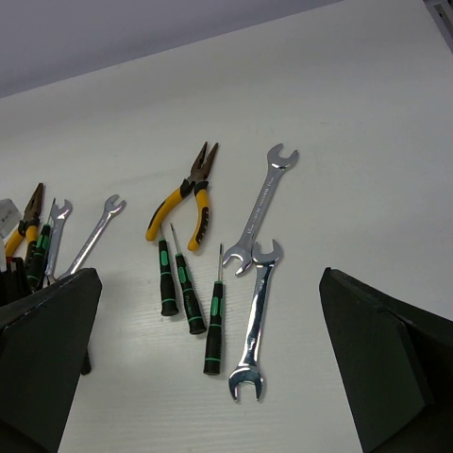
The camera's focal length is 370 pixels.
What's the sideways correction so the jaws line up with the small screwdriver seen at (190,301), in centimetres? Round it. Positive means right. -2
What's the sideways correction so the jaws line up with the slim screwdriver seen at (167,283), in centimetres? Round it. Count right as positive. -5
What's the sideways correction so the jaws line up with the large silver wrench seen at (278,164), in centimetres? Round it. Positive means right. 9
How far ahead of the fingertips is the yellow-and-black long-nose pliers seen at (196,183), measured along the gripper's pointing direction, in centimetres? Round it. 27
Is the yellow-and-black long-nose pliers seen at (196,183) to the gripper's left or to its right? left
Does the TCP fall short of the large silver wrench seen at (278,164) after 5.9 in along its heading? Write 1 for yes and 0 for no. 1
